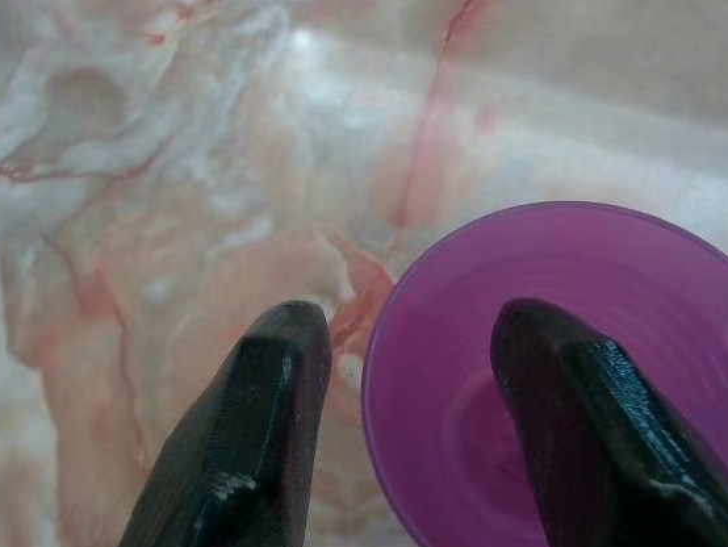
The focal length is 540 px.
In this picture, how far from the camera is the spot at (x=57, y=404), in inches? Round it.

About 8 in

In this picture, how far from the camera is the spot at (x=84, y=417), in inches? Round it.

About 8 in

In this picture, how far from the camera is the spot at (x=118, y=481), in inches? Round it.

About 8 in

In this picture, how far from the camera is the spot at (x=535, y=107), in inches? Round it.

About 9 in

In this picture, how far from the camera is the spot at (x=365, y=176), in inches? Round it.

About 9 in

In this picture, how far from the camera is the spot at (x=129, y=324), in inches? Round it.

About 9 in

